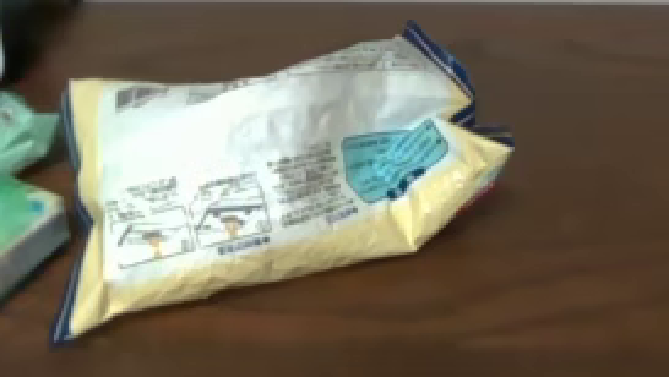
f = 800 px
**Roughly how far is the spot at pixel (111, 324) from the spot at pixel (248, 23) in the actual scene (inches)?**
11.6 inches

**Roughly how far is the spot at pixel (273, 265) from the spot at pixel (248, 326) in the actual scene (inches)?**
1.0 inches

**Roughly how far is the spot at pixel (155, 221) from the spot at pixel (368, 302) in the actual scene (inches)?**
3.7 inches

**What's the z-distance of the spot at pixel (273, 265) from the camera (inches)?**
13.0 inches

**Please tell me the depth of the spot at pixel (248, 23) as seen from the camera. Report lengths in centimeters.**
56.5 centimeters

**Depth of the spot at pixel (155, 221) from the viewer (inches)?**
12.6 inches

